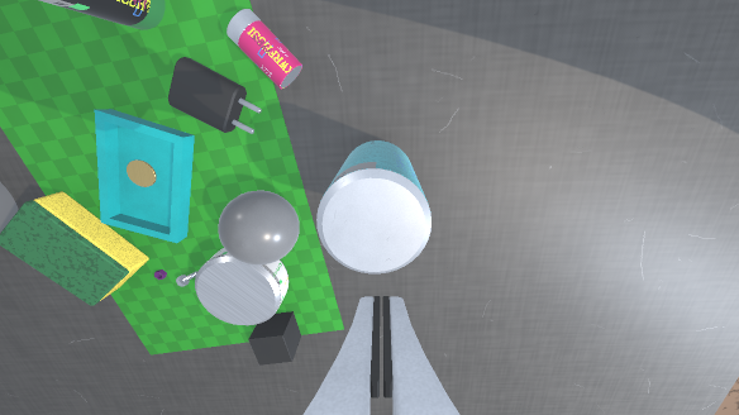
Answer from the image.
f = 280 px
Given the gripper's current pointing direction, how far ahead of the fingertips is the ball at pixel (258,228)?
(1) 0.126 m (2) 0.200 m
1
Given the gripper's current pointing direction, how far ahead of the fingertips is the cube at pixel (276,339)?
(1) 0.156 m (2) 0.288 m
1
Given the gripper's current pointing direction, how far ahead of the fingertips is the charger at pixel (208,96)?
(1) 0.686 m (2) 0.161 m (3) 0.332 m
2
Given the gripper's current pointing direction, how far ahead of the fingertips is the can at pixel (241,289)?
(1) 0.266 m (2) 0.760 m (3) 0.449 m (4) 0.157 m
4
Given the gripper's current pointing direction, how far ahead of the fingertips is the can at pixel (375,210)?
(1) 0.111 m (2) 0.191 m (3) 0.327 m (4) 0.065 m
4
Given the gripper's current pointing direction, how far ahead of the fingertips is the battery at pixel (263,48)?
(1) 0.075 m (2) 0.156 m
2
